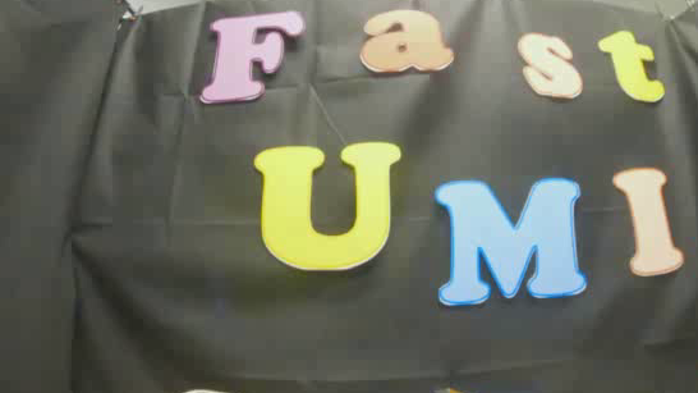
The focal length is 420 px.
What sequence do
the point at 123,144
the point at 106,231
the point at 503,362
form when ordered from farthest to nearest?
the point at 123,144
the point at 106,231
the point at 503,362

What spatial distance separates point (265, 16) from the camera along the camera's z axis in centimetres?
127.0

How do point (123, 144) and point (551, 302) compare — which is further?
point (123, 144)

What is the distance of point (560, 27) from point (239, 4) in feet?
3.764

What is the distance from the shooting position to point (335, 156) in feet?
3.402

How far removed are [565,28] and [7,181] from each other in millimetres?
1719

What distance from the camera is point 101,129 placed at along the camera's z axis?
40.32 inches

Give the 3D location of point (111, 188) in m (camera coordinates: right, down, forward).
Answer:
(-0.645, -0.030, 0.982)

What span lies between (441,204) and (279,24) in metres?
0.845

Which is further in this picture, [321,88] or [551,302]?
[321,88]

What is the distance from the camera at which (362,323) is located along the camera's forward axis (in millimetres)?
889

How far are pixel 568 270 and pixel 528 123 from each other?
46.0 centimetres

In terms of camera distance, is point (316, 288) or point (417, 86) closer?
point (316, 288)

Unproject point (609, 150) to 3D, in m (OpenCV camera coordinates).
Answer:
(0.745, -0.156, 0.994)

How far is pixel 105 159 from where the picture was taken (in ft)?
3.265

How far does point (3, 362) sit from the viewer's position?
0.559m

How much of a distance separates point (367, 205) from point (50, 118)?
0.870m

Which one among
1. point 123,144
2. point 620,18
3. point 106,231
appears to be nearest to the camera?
point 106,231

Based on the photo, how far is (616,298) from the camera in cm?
83.6

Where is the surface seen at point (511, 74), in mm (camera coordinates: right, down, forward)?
(488, -413, 1105)

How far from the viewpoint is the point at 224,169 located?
1031mm

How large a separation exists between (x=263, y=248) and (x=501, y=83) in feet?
2.753

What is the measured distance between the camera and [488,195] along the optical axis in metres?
0.970
